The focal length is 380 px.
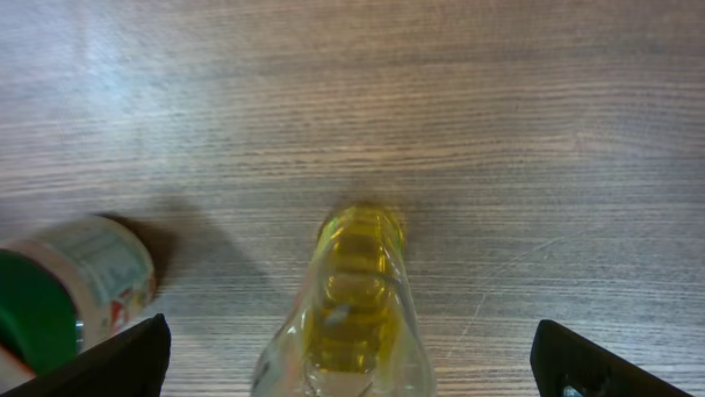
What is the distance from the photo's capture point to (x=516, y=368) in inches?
8.55

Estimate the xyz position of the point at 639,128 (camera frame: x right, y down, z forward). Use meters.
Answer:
(0.142, -0.035, 0.185)

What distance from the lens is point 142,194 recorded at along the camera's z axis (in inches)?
8.21

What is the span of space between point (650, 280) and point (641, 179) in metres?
0.057

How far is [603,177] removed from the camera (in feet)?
0.627

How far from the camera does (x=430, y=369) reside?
0.220 m

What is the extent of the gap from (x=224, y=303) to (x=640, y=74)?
0.248 metres

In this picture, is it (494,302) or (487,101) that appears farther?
(494,302)

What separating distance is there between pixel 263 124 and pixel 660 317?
23.9 centimetres

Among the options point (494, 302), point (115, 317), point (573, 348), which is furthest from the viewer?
point (494, 302)

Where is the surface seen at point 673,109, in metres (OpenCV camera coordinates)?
(0.156, -0.043, 0.183)

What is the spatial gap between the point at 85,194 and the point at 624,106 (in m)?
0.289

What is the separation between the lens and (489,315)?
211 mm

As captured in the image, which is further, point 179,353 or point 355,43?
point 179,353

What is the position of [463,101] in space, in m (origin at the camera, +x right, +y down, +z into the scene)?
(0.056, -0.048, 0.188)

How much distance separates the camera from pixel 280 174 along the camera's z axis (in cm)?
20.1

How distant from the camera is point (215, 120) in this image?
0.197 metres

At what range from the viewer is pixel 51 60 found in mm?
197

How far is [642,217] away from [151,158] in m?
0.262

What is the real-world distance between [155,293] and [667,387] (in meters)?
0.233

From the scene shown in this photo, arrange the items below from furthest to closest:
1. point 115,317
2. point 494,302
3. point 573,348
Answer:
point 494,302 > point 115,317 > point 573,348

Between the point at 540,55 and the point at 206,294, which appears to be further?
the point at 206,294

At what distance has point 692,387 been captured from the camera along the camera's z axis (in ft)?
0.698
